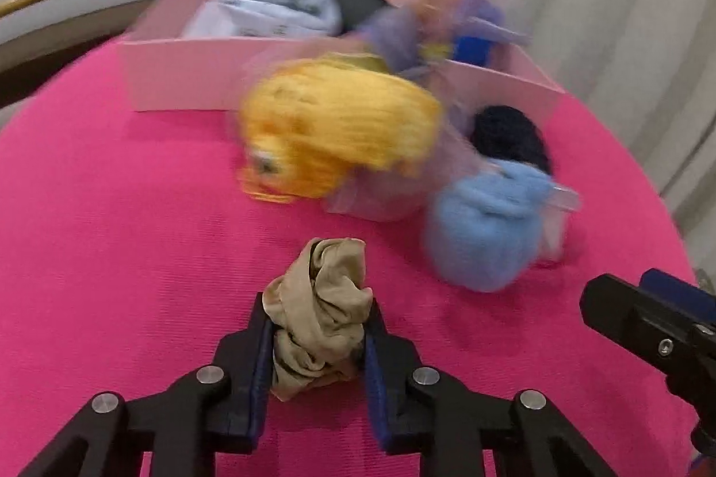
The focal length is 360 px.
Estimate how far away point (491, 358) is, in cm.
12.6
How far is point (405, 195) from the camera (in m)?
0.15
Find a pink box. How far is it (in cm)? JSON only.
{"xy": [169, 73], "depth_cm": 18.2}
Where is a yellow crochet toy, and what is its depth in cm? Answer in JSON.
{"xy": [323, 116], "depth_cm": 12.2}
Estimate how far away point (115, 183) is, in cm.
16.0
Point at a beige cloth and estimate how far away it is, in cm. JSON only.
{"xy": [320, 306], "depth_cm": 10.3}
